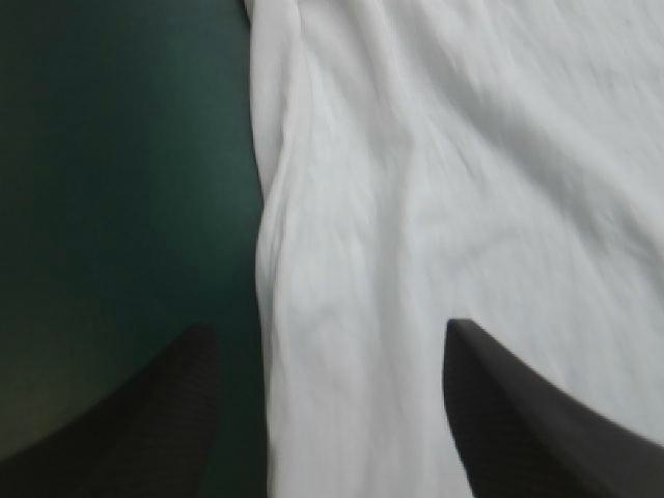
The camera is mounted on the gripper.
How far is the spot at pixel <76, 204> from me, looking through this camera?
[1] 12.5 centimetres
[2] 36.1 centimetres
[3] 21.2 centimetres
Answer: 3
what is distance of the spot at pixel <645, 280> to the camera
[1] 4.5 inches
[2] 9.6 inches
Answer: 2
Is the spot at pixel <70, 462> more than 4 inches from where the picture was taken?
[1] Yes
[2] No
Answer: 2
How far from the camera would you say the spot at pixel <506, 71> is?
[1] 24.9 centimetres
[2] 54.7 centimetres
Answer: 1
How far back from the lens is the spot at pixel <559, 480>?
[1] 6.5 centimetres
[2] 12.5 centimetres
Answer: 1
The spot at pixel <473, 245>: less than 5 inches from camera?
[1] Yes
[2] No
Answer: 2
